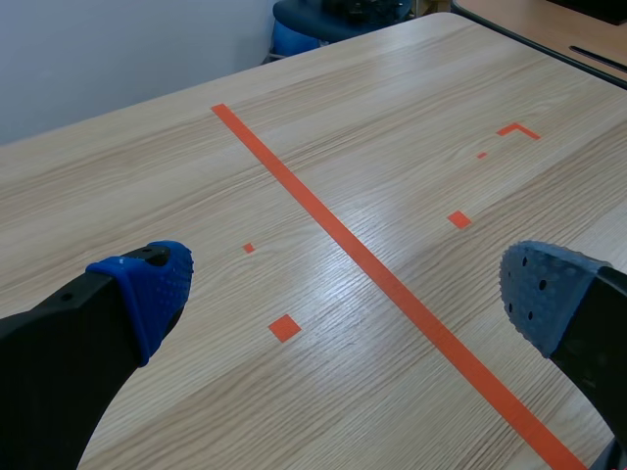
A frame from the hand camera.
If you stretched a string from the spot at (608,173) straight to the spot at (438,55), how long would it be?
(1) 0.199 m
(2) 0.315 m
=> (2) 0.315 m
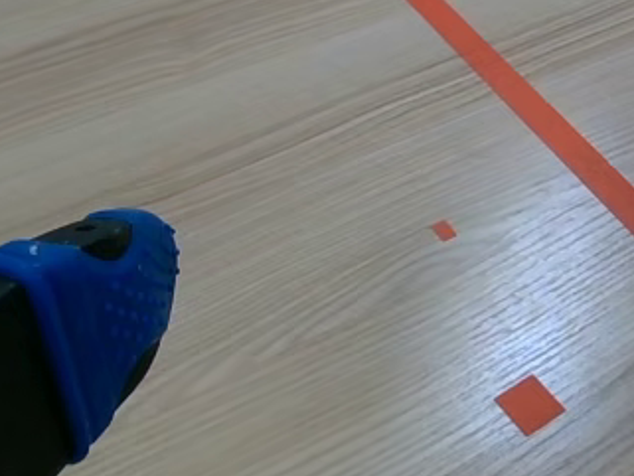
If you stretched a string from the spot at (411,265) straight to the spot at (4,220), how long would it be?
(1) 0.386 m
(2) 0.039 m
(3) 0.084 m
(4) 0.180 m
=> (4) 0.180 m
